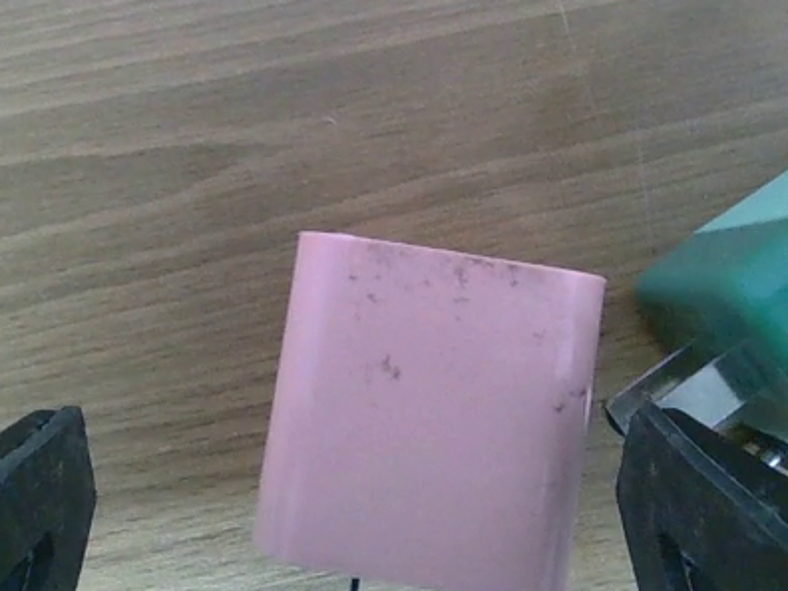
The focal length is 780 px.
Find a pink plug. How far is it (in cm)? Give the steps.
Pixel: (434, 398)
Edge pixels: (405, 584), (453, 253)
Apparent size = √((453 - 405)² + (584 - 253)²) = 334 px
Real size ≈ 4.1 cm
Distance = focal length × real size / apparent size = 780 × 4.1 / 334 = 9.6 cm
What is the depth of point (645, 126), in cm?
12.9
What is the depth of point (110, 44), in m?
0.13
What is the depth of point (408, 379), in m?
0.10
